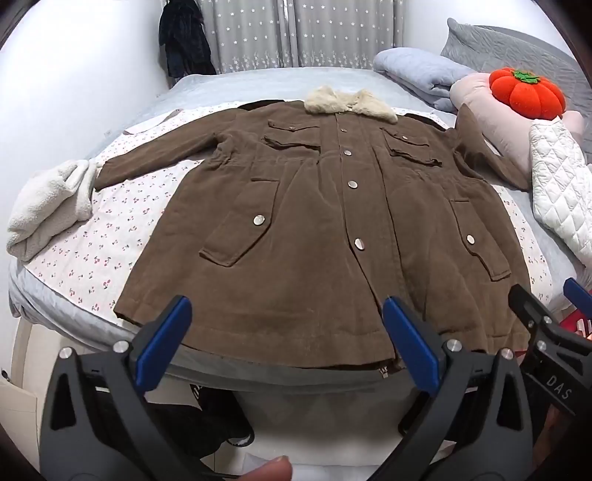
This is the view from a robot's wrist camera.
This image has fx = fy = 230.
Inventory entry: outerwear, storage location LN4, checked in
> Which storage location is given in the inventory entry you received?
LN4
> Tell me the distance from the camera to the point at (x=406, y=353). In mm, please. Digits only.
82
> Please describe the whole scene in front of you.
A brown coat with a pale fluffy collar is spread out on a bed, with its sleeves stretched to the sides. Pillows, folded bedding and an orange pumpkin-shaped cushion lie around it, and grey patterned curtains hang behind. Two dark robot grippers with blue pads reach in from the bottom of the view.
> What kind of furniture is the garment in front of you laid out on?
A bed
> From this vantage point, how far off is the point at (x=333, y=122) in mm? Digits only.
477
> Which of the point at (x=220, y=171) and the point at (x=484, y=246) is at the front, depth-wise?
point at (x=484, y=246)
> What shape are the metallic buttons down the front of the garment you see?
The buttons are round.
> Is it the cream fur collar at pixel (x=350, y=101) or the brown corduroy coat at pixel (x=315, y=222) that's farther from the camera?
cream fur collar
